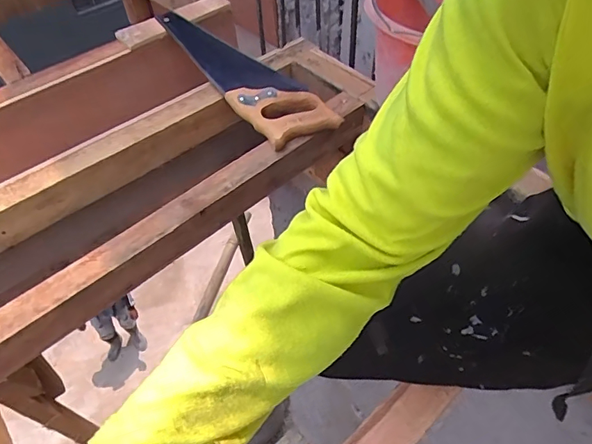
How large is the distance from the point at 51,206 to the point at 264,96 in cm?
39.1

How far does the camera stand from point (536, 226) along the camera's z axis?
39.2cm

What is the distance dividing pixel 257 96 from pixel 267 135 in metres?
0.101

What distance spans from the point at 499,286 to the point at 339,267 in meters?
0.193

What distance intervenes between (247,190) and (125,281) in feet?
0.715

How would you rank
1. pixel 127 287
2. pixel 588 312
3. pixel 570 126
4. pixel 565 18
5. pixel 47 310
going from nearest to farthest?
pixel 565 18, pixel 570 126, pixel 588 312, pixel 47 310, pixel 127 287

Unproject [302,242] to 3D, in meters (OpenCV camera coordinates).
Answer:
(0.004, 0.013, 0.286)

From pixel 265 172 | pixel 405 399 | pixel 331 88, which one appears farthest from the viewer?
pixel 331 88

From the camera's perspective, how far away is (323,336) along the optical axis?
294 mm

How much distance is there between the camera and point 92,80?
0.922 meters

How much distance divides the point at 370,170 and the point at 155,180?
2.109ft

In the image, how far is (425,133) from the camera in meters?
0.230

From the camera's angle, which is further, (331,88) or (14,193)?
(331,88)

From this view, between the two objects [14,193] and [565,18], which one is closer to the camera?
[565,18]

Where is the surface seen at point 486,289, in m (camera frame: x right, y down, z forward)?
(0.171, 0.060, 0.407)

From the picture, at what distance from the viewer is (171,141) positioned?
0.784 m

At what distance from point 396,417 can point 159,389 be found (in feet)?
0.870

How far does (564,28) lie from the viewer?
0.177m

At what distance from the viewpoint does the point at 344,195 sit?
0.282m

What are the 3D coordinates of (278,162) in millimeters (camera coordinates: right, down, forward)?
(-28, -93, 699)

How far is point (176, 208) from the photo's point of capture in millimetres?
627

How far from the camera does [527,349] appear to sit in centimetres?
40.6
